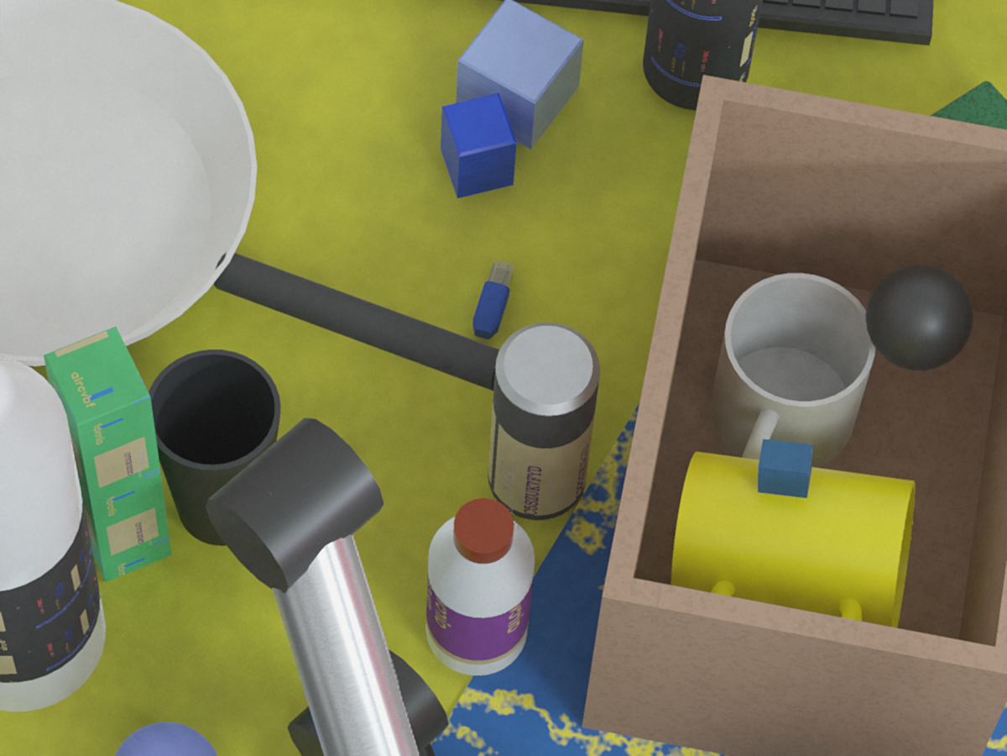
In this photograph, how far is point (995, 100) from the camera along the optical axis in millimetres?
1836

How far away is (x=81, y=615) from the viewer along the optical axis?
1630 mm

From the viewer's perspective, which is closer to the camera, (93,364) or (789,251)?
(93,364)

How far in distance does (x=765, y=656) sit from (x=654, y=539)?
7.31 inches

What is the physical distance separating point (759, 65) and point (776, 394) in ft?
0.717

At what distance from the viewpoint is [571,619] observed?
5.637 feet

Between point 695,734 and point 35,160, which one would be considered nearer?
point 695,734

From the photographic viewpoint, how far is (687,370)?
70.30 inches

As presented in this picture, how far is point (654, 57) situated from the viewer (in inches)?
72.48

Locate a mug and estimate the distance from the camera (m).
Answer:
(793,361), 1.786 m

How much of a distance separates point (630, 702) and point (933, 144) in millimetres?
327

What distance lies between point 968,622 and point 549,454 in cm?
23.5

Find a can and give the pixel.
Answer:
(542, 420)

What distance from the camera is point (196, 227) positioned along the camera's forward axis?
181.6 cm

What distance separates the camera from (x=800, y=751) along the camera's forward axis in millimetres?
1662

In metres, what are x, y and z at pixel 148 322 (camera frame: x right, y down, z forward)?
(-0.196, -0.031, 1.785)

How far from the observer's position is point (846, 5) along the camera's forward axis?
1.885 meters

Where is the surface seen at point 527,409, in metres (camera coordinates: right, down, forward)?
(0.012, 0.016, 1.628)

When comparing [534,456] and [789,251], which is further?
[789,251]
